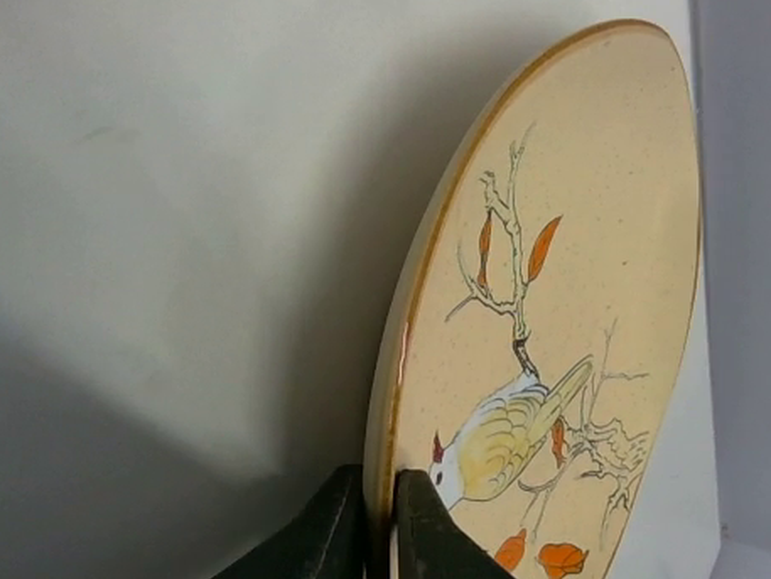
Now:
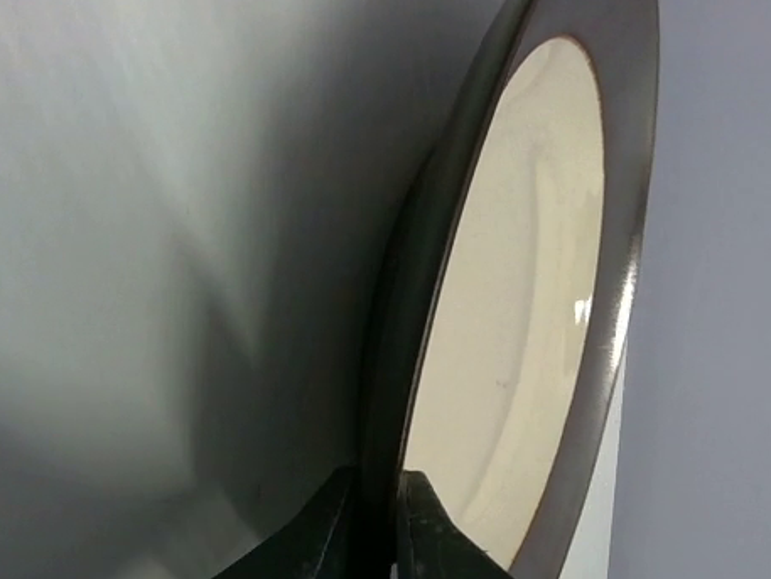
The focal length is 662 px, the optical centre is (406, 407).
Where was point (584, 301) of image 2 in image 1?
out of view
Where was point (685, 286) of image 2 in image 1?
out of view
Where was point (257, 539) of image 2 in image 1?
on the gripper
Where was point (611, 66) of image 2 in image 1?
out of view
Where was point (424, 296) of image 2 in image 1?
moved
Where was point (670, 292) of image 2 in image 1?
out of view
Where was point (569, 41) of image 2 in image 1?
out of view
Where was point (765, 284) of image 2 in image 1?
out of view
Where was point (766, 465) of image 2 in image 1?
out of view
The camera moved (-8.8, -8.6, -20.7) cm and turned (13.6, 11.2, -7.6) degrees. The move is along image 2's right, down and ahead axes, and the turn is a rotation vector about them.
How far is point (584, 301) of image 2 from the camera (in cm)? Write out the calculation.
In image 1: out of view, so can't triangulate
Depth ≈ 26.9 cm
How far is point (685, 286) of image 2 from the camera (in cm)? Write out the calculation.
In image 1: out of view, so can't triangulate
Depth ≈ 44.3 cm
